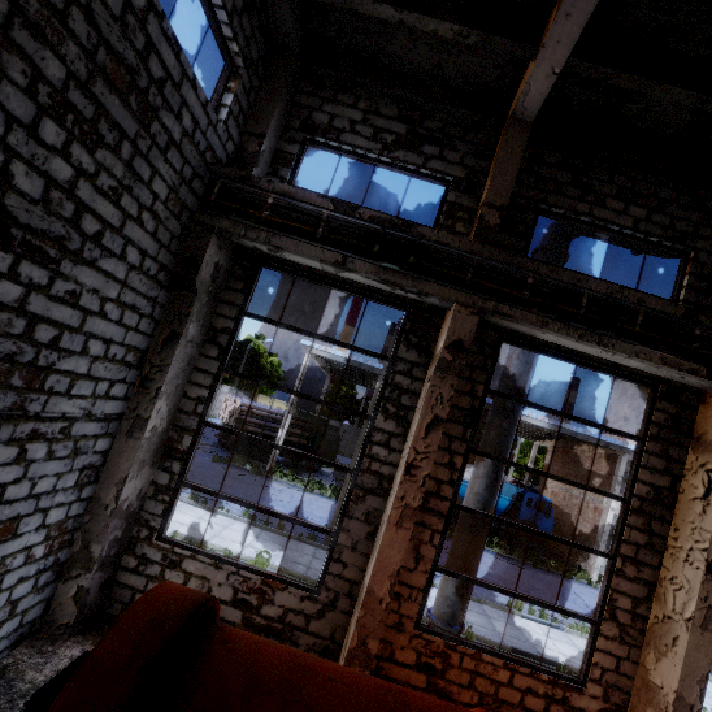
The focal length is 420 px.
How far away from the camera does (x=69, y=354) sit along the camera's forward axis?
4994mm

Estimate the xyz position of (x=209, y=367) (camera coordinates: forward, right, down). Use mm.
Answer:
(7324, -2533, 217)

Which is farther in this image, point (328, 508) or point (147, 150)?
point (328, 508)

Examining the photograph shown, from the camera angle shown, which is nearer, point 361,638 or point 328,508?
point 361,638

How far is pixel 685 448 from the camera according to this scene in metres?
6.84

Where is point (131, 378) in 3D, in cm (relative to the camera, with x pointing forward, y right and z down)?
(635, -336, 36)

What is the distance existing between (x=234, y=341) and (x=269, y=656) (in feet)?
16.7

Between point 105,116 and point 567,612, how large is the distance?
925 cm

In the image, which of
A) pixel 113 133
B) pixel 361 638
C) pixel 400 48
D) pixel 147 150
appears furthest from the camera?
pixel 400 48

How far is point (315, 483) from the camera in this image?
2373 cm

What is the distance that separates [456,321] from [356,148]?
157 inches

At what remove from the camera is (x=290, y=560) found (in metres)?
12.5

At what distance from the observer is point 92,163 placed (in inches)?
179

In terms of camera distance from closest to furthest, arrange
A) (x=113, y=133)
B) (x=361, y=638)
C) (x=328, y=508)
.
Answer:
1. (x=113, y=133)
2. (x=361, y=638)
3. (x=328, y=508)

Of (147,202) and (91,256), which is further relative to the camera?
(147,202)

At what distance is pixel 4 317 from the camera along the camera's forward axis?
4.06 m

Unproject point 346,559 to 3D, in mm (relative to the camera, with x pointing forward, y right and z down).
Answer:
(6729, -148, 3384)

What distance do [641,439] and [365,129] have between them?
7410mm

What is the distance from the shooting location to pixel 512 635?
1201 centimetres

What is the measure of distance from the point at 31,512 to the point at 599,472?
30644mm

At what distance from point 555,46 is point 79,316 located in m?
7.23

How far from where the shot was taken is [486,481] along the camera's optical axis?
780 centimetres

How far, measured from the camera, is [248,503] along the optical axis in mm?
6954
